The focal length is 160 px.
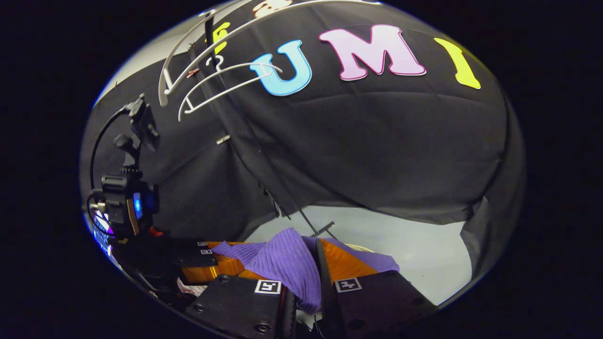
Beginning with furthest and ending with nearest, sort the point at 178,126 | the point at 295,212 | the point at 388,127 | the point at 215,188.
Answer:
the point at 295,212
the point at 215,188
the point at 178,126
the point at 388,127

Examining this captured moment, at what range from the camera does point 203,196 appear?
920mm

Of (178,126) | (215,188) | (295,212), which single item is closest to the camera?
(178,126)

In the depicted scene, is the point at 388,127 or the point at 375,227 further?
the point at 375,227

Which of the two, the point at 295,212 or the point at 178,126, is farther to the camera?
the point at 295,212

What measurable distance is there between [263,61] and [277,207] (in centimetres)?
124.9

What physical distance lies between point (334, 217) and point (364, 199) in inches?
11.46

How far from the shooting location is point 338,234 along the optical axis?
0.91 m

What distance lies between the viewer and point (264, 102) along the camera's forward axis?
0.68 meters

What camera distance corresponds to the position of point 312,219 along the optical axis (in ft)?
3.61

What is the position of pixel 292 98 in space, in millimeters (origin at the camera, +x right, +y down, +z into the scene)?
(-47, -386, 608)

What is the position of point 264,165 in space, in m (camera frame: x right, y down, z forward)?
(-0.276, -0.063, 1.082)

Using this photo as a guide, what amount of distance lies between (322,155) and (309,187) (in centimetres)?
33.0

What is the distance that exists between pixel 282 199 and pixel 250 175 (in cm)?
34.5

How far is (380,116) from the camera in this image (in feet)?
1.64

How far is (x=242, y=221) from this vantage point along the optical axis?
1.16m

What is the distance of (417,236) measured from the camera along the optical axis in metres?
0.64

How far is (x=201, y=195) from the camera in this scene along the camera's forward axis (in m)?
0.91

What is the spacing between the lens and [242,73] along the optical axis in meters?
0.59

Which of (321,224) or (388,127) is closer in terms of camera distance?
(388,127)

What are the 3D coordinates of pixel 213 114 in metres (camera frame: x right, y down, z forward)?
(-0.622, -0.465, 0.841)

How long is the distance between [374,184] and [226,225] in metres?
1.14

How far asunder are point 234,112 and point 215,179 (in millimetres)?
552
